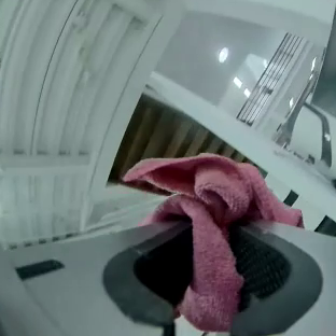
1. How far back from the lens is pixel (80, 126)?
About 182.6 cm.
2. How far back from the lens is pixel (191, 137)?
About 232.3 cm.
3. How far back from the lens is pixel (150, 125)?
About 214.0 cm.
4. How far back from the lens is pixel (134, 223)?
About 342.3 cm.
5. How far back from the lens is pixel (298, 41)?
About 390.1 cm.
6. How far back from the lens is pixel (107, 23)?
About 120.2 cm.
